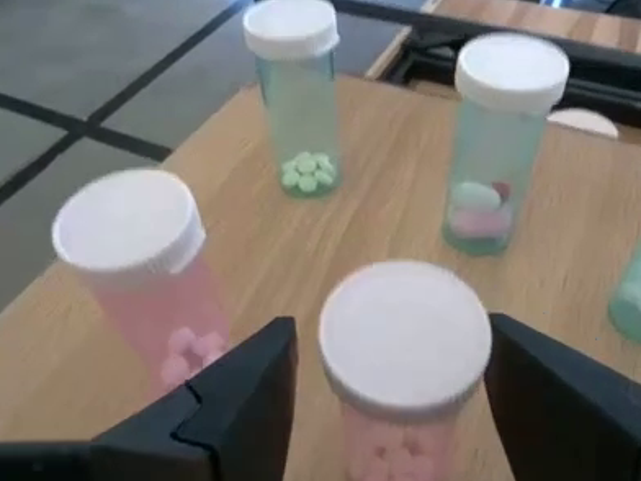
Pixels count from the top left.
Estimate the camera's range to the spot at (401, 144). Give it in metres. No need to be exact. Answer in a sentence.
From the viewpoint of this photo, the spot at (401, 144) is 0.20 m away.
Between the pink bottle @ (403, 380) and the shelf @ (303, 242), how far is it in metres? No need to be exact. Answer in a sentence.
The shelf @ (303, 242) and the pink bottle @ (403, 380) are 0.10 m apart.
If I drew a straight line from the spot at (560, 359) to the spot at (203, 310), how long would it be in metres? No need to be exact. Answer in a sentence.
The straight-line distance between the spot at (560, 359) and the spot at (203, 310) is 0.07 m.
how far the spot at (450, 331) from the spot at (424, 180)
Give it in metres. No need to be exact. Answer in a sentence.
The spot at (450, 331) and the spot at (424, 180) are 0.11 m apart.
Would you say the shelf @ (303, 242) or the pink bottle @ (403, 380) is farther from the camera? Answer in a sentence.
Depth comparison of the shelf @ (303, 242) and the pink bottle @ (403, 380): the farther is the shelf.
Estimate depth: the spot at (344, 224). Give it in metres. No need to be exact. Answer in a sentence.
The spot at (344, 224) lies at roughly 0.18 m from the camera.
